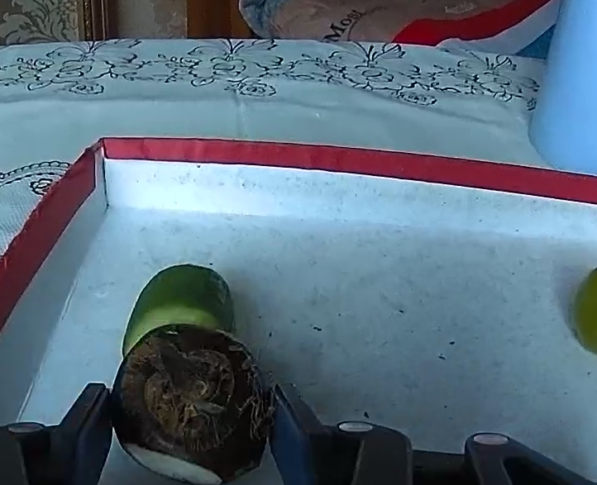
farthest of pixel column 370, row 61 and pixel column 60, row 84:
pixel column 370, row 61
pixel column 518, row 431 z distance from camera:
7.5 inches
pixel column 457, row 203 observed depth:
11.1 inches
